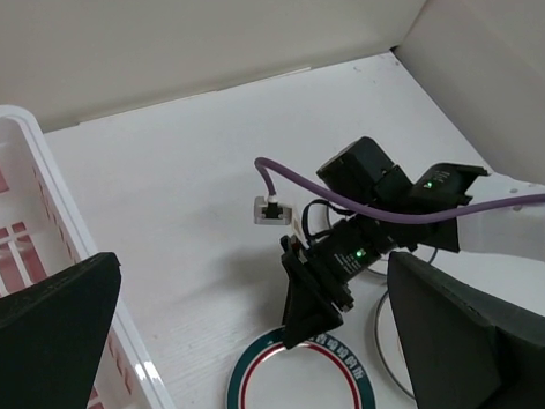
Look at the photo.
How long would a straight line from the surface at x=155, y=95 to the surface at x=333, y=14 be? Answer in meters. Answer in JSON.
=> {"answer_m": 0.322}
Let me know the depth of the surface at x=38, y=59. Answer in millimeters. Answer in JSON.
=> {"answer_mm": 542}
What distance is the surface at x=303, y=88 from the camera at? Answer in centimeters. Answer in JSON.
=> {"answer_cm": 80.0}
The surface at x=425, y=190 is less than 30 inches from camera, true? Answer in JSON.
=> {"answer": true}
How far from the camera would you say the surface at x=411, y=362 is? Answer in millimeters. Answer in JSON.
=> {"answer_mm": 125}
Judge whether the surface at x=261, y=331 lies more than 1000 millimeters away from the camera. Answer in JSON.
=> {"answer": false}
